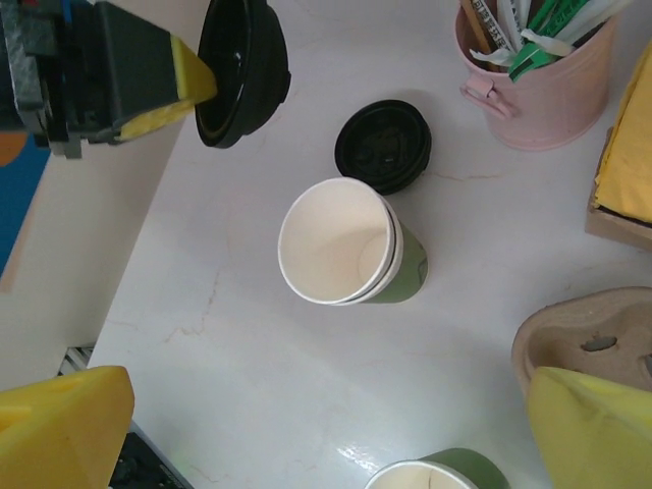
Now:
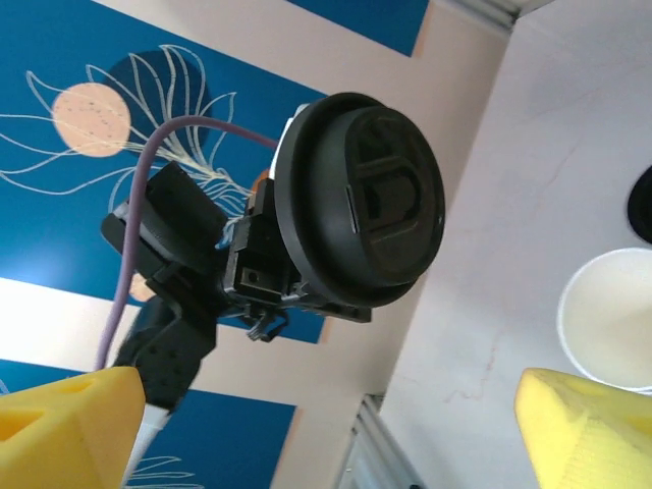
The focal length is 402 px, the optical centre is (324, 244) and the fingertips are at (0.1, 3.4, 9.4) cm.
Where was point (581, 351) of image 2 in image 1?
[297, 276]
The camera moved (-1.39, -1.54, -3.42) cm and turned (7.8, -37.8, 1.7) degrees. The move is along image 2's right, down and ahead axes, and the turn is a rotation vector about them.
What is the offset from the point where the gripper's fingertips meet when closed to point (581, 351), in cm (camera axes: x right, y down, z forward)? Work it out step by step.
In image 1: (297, 276)
Lens distortion: small, but the parallax is too slight for a reliable depth
Depth by eye ≈ 26.8 cm
Right of the camera ≈ 17.4 cm
Down from the camera ≈ 7.3 cm
From the fingertips = (right, down, depth) - fingertips = (17.4, 7.3, 26.8) - (0.1, 3.4, 9.4) = (17.3, 3.9, 17.4) cm
Between the fingers? no
